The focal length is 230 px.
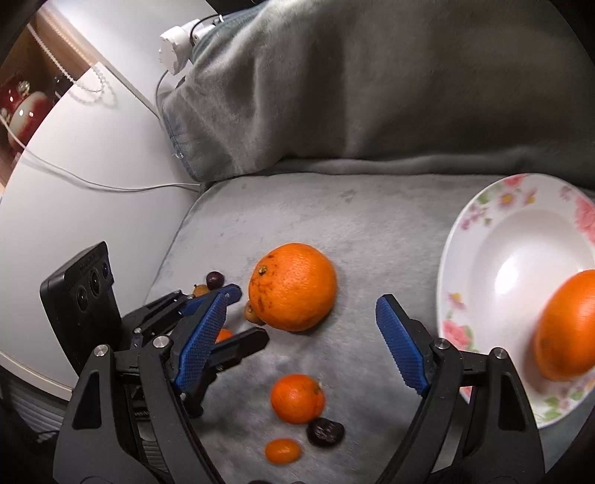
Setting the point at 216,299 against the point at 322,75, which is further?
the point at 322,75

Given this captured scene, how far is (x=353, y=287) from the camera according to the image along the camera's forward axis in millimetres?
182

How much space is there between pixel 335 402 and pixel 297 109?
0.262 metres

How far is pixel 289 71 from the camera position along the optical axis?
0.166 metres

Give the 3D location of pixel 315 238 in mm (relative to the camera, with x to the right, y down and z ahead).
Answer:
(16, 3, 230)

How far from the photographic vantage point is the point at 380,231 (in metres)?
0.195

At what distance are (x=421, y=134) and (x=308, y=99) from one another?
0.368ft

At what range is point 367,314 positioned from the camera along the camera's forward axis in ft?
0.537

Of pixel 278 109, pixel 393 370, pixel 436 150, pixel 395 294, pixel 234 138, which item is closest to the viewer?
pixel 393 370

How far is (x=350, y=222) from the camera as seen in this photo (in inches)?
8.54

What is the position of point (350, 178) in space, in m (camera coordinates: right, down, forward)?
(0.058, -0.063, 0.248)

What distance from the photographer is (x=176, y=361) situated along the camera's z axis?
0.204 ft

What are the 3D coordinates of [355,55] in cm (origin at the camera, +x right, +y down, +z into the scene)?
(4.5, -14.3, 13.7)

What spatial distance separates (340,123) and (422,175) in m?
0.101

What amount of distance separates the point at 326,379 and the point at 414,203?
0.550 ft

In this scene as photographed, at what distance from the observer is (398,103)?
15.3cm

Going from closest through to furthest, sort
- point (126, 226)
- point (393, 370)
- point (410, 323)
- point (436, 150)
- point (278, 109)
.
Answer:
1. point (410, 323)
2. point (393, 370)
3. point (436, 150)
4. point (278, 109)
5. point (126, 226)

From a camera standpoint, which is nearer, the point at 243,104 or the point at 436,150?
the point at 436,150

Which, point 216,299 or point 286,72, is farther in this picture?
point 286,72

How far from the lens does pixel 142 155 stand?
0.342 metres

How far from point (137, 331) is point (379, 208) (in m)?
0.247

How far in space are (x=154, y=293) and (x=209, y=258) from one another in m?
0.162

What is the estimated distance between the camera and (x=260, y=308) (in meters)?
0.164
